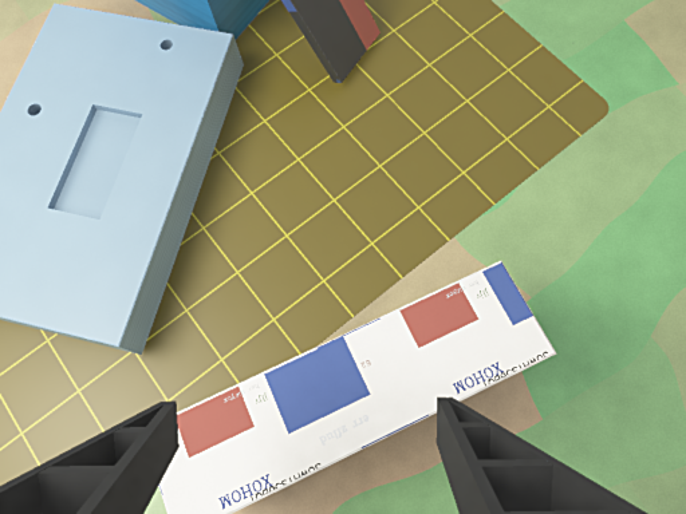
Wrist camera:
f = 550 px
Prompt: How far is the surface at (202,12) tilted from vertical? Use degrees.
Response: 0

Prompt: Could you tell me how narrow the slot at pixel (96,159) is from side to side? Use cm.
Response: 3.0

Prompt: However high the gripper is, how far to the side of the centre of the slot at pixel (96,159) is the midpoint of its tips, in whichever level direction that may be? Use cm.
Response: 18.9

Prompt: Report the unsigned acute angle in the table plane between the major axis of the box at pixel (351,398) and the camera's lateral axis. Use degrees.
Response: 25

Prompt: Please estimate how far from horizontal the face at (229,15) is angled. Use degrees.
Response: 90

